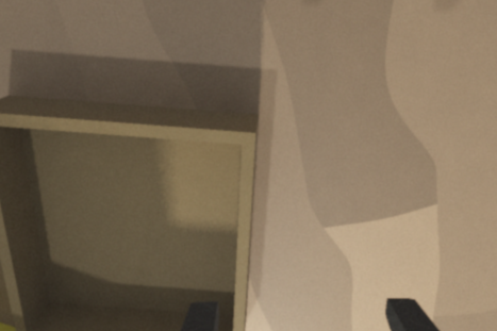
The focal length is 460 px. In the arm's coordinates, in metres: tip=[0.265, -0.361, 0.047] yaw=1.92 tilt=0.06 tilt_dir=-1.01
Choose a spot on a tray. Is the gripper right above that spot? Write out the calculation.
Tray: pixel (119, 218)
Spot straight below the gripper: (294, 167)
Offset right in the picture ≈ -0.072 m
Offset up in the picture ≈ -0.022 m
Picture right, in the arm's axes = (cos(yaw), sin(yaw)) = (cos(1.92), sin(1.92)) = (-0.342, 0.940)
Picture up, in the arm's axes = (-sin(yaw), cos(yaw)) = (-0.940, -0.342)
Move = offset right × picture right + offset up × picture up = -0.072 × (-0.342, 0.940) + (-0.022) × (-0.940, -0.342) = (0.045, -0.060) m
New position = tip + move = (0.265, -0.361) + (0.045, -0.060) = (0.310, -0.421) m
Length of the move = √(0.045² + (-0.060)²) = 0.075 m
Lined up (within 0.02 m)? 0.075 ≥ 0.02, so no
